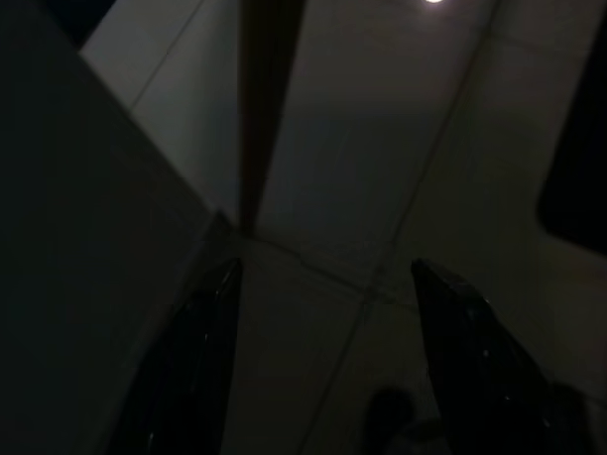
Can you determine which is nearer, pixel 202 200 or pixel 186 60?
pixel 202 200

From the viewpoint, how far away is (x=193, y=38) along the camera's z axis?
83.0 cm

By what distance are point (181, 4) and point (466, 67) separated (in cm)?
61.9

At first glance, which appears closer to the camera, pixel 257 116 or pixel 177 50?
pixel 257 116

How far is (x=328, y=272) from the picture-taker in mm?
663

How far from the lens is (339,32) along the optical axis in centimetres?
80.9

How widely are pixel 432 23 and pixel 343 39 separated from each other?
0.189 metres

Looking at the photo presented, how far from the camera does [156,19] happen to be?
850 millimetres

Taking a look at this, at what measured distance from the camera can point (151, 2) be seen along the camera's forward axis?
0.864 meters

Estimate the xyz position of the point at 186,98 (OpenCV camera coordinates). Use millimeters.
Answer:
(-233, -258, 792)

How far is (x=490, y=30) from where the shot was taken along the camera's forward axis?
0.806 metres

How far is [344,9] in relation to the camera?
0.823 metres

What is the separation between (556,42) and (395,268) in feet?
1.918

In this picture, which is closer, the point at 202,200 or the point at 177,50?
the point at 202,200

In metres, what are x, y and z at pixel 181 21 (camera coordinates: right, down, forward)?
(-0.263, -0.443, 0.843)

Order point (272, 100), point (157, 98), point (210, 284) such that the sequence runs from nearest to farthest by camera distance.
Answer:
point (210, 284), point (272, 100), point (157, 98)

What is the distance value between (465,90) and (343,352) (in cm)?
54.9

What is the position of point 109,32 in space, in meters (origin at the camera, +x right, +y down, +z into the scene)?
(-0.422, -0.425, 0.852)

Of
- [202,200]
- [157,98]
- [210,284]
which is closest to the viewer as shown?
[210,284]

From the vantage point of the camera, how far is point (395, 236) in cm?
67.6

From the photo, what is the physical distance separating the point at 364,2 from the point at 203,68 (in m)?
0.364

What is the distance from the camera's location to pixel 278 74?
0.342 m

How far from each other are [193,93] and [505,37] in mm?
641
